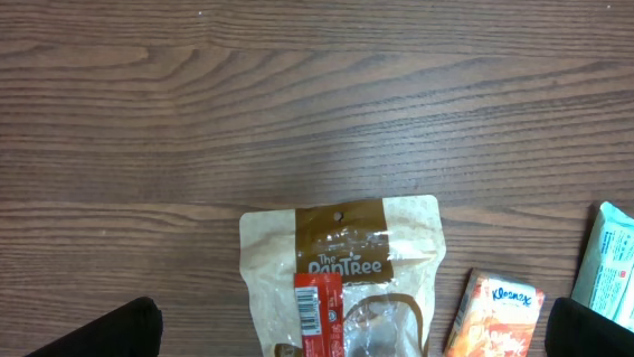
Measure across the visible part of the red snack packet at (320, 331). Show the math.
Real size: about 2.8 cm
Endpoints: (302, 332), (342, 330)
Size in the image = sqrt((342 - 302)^2 + (332 - 330)^2) = 40 px
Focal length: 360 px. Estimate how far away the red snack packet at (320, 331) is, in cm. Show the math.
Depth = focal length * real size / size in the image = 360 * 2.8 / 40 = 25.2 cm
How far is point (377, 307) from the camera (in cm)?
26.3
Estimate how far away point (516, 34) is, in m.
0.290
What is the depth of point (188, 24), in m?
0.284
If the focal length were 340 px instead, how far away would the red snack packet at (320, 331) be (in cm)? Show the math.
Depth = focal length * real size / size in the image = 340 * 2.8 / 40 = 23.8 cm
